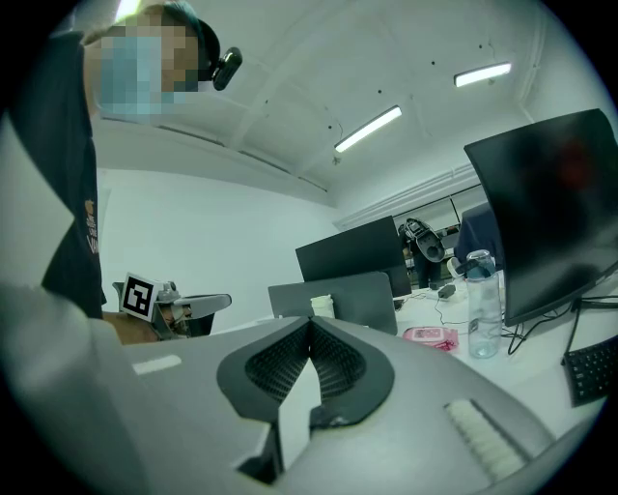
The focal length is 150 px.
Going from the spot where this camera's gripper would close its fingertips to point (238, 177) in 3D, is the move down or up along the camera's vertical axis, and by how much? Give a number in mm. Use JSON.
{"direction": "up", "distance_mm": 1191}

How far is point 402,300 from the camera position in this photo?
2.414ft

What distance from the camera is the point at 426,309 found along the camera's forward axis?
0.537 m

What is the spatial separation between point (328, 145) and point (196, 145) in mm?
2379

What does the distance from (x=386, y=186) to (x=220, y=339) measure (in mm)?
3517

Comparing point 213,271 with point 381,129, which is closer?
point 213,271

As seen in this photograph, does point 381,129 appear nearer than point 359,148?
Yes

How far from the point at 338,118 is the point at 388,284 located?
285.6cm

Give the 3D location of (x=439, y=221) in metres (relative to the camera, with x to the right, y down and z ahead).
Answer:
(2.732, -0.489, 2.492)

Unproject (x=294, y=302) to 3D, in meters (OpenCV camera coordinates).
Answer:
(-0.090, 0.319, 0.778)

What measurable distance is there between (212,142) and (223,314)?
277.4 centimetres

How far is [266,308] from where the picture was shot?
1.823 metres

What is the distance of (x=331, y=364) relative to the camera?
0.251ft

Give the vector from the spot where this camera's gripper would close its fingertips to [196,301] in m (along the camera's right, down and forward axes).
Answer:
(-0.187, 0.042, 0.093)

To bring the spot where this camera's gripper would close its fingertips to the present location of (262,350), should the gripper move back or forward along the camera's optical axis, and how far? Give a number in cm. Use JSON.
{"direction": "back", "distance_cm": 4.5}

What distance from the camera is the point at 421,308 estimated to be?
1.863ft

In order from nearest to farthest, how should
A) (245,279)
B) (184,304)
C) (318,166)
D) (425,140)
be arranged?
(184,304), (245,279), (425,140), (318,166)

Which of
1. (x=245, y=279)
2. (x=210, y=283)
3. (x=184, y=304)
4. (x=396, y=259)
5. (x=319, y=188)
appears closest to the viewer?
(x=184, y=304)

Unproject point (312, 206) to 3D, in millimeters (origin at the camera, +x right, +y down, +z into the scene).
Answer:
(26, -879, 3266)

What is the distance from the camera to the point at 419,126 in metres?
2.009

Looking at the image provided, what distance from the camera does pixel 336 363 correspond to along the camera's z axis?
73mm

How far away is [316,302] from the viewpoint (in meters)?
0.558

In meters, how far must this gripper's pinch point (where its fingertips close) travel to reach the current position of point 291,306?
0.772

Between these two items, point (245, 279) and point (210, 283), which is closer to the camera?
point (210, 283)

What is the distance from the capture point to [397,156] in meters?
2.569

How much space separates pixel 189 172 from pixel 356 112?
2829 millimetres

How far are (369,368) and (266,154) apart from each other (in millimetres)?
3469
